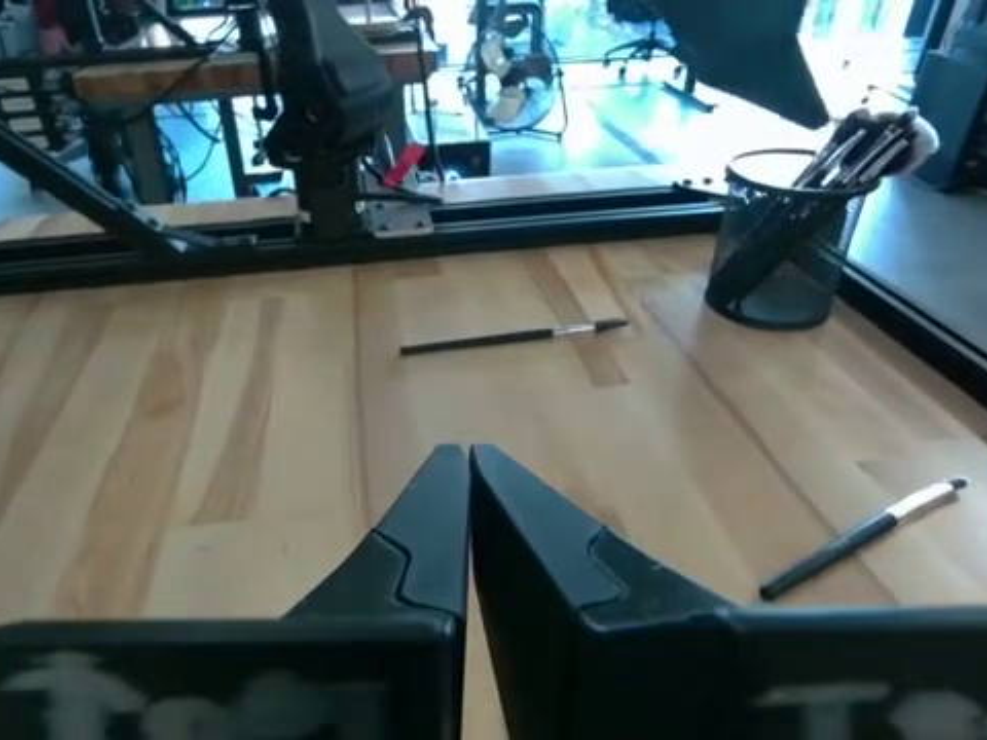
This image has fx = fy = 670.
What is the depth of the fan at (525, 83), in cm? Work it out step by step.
Real size ≈ 50.5 cm
Edge pixels: (474, 49), (554, 103)
Size in pixels = √((554 − 474)² + (103 − 49)²) = 97 px
Distance = focal length × real size / size in pixels = 670 × 50.5 / 97 = 348.8 cm
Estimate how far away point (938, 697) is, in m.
0.036
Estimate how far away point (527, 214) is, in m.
0.621
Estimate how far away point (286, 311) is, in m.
0.512
